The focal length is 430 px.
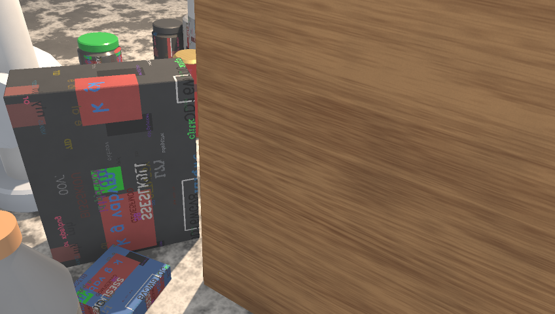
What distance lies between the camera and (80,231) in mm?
445

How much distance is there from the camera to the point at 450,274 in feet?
0.934

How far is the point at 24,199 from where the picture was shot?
0.514m

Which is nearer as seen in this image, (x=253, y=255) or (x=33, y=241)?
(x=253, y=255)

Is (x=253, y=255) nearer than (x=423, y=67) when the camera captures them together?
No

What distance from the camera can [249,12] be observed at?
0.909ft

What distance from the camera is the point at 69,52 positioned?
37.70 inches

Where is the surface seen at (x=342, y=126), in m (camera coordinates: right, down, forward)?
(0.042, -0.020, 0.278)

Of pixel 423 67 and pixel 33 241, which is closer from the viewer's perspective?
pixel 423 67

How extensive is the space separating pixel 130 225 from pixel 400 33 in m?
0.354

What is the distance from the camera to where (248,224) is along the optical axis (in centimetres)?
37.4

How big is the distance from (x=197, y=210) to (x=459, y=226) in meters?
0.303

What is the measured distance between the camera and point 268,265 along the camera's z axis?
1.264 feet

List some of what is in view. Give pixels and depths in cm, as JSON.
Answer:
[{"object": "box", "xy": [108, 154], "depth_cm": 40.9}, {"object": "jar", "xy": [167, 38], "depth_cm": 84.9}]

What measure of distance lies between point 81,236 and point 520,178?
406 millimetres

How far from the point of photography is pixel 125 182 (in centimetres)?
43.3

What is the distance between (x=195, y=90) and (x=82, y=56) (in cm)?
24.2

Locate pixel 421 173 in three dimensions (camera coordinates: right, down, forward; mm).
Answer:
(88, 10, 263)
